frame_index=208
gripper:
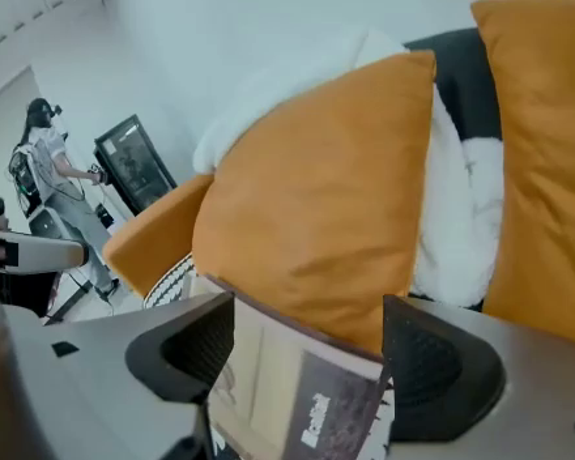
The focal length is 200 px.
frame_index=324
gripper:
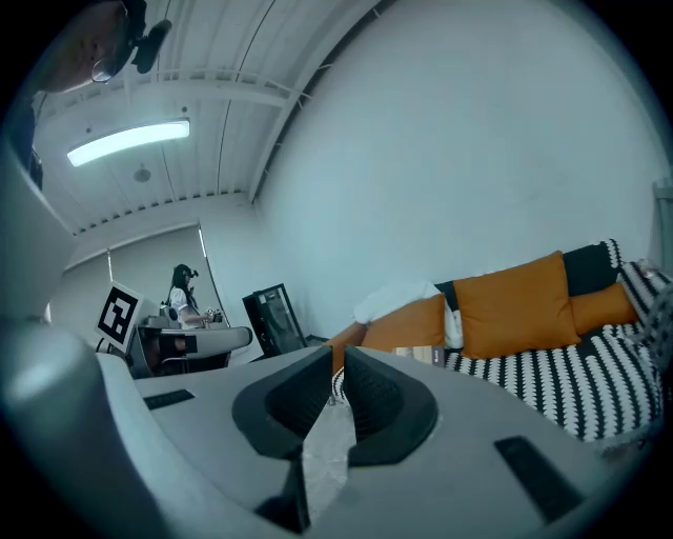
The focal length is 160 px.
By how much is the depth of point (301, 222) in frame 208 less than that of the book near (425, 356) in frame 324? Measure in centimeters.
38.7 cm
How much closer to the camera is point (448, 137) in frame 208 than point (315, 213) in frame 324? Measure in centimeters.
135.0 cm
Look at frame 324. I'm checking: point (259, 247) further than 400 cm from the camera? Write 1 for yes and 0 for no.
0
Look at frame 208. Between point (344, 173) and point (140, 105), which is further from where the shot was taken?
point (140, 105)
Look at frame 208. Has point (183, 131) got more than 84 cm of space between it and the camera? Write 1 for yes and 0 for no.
1
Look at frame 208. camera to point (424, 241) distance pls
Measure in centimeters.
18.8 cm
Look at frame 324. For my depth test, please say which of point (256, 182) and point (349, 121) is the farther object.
point (256, 182)
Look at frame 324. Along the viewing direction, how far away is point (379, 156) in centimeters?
90.8 cm
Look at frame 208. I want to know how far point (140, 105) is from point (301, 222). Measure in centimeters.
227.3 cm
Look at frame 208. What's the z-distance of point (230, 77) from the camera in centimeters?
54.3 cm
